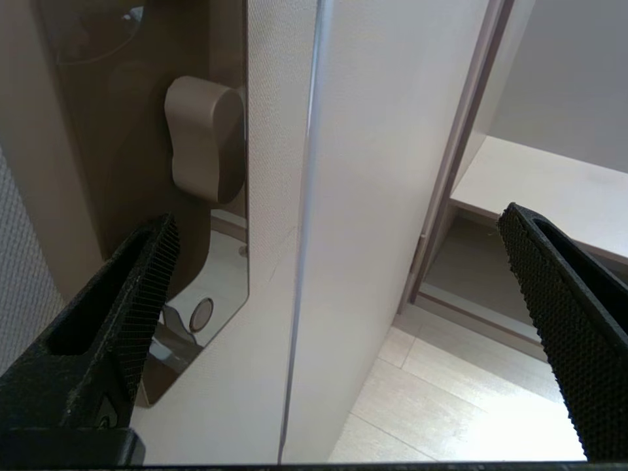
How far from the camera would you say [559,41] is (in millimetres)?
1216

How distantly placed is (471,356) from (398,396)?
0.859 ft

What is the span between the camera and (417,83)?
50.5cm

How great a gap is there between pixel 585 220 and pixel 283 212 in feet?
3.472

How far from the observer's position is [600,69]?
1.201m

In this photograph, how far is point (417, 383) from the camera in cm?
110.7

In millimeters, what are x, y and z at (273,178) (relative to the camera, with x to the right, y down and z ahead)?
(-24, -34, 255)

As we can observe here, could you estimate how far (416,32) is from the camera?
17.02 inches

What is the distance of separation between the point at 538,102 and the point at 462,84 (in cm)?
62.1

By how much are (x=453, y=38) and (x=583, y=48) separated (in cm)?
83.9

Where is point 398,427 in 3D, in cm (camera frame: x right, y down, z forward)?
(19.9, 45.7, 100.9)

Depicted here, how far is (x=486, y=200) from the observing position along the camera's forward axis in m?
1.106

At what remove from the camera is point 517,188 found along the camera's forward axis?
116.8 cm

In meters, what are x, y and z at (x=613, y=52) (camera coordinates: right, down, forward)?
(0.812, -0.495, 1.171)

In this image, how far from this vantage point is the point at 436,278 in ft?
4.334

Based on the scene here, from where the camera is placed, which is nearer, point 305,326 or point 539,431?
point 305,326

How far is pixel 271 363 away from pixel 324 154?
0.190m

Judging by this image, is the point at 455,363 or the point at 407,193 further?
the point at 455,363

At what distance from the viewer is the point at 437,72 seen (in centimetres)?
58.7

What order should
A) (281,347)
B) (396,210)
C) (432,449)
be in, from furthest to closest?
(432,449) > (396,210) > (281,347)

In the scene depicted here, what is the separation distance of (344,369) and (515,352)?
69.7 centimetres

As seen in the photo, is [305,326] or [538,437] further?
[538,437]

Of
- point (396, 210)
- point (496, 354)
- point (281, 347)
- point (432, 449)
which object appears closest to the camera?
point (281, 347)
